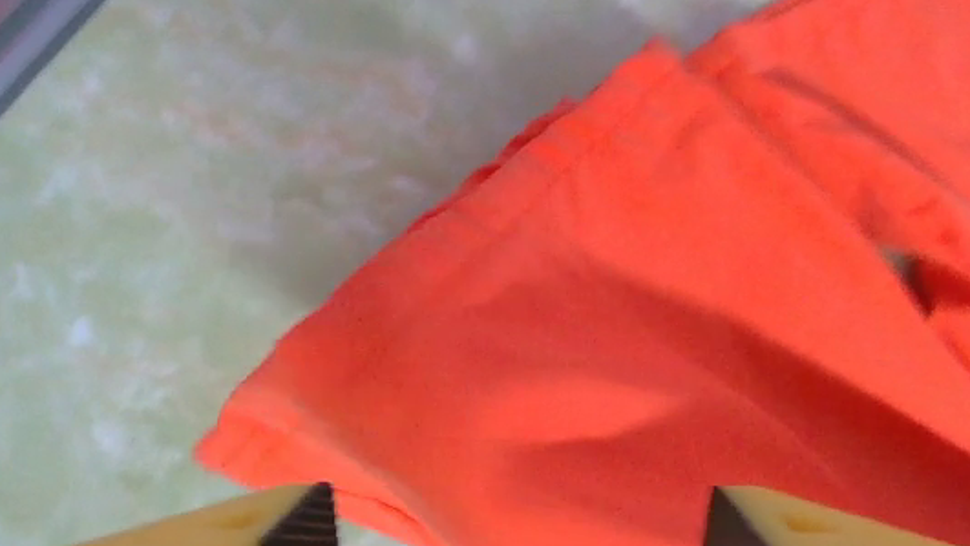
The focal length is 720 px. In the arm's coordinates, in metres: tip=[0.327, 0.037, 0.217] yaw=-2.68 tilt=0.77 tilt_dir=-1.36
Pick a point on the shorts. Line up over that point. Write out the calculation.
Shorts: at (656, 362)
Where the gripper would land: (401, 439)
Offset right in the image ≈ 0.096 m
Offset up in the image ≈ 0.031 m
Image right, in the arm's axes = (cos(yaw), sin(yaw)) = (cos(-2.68), sin(-2.68)) = (-0.895, -0.445)
Image up, in the arm's axes = (-sin(yaw), cos(yaw)) = (0.445, -0.895)
Move = offset right · image right + offset up · image up = 0.096 · (-0.895, -0.445) + 0.031 · (0.445, -0.895) = (-0.072, -0.070) m
New position = tip + move = (0.327, 0.037) + (-0.072, -0.070) = (0.255, -0.033) m
Distance to move = √((-0.072)² + (-0.070)²) = 0.100 m
Lined up to begin with (within 0.02 m)? 0.100 ≥ 0.02, so no
